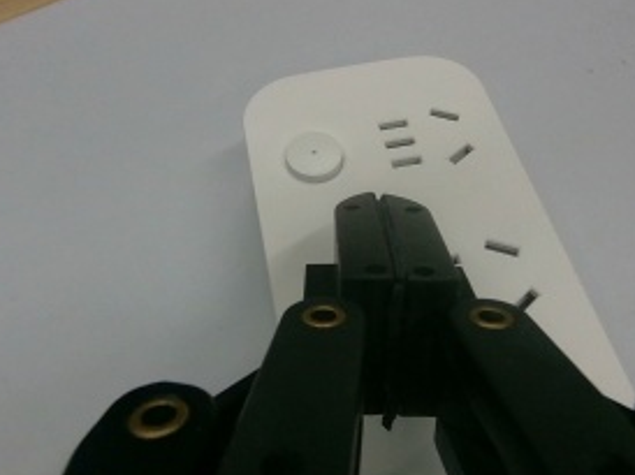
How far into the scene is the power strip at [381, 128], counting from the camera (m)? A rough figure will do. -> 0.14 meters
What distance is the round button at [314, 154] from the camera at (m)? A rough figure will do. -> 0.13 meters
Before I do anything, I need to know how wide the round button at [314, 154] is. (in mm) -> 15 millimeters
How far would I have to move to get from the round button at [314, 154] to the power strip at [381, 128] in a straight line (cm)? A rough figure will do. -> 2 centimeters
